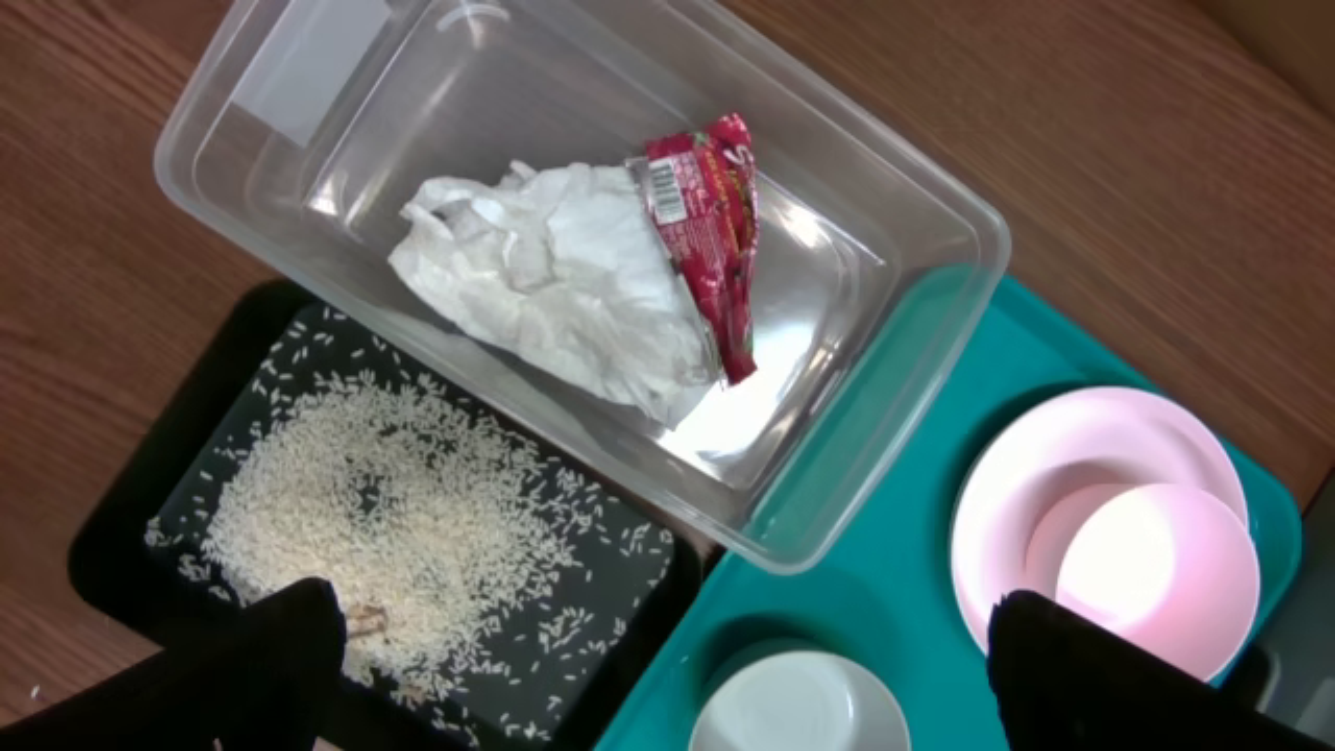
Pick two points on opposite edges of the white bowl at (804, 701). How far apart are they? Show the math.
Physical size ~ 10.6 cm
Edge pixels: (708, 700), (895, 700)
Size in the image = 895 - 708 = 187 px
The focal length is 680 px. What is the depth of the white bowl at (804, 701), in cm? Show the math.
Depth = focal length * physical size / size in the image = 680 * 10.6 / 187 = 38.5 cm
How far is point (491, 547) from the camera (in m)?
0.378
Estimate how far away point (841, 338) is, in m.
0.391
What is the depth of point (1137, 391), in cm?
38.8
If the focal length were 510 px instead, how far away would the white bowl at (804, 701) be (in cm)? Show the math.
Depth = focal length * physical size / size in the image = 510 * 10.6 / 187 = 28.9 cm
